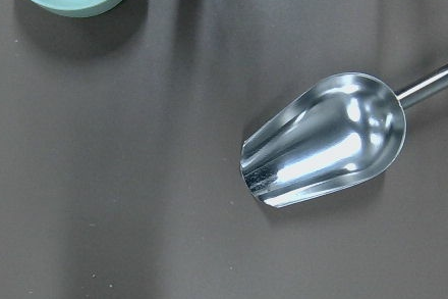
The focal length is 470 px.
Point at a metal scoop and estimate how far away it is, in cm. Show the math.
Pixel: (337, 137)
Edges: (359, 74), (389, 164)
Apparent size = √((389 - 359)² + (164 - 74)²) = 95 px
True size ≈ 8.4 cm
Depth = focal length · true size / apparent size = 470 · 8.4 / 95 = 41.6 cm
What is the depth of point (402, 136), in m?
0.409
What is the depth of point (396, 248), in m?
0.451
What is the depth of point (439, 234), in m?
0.449
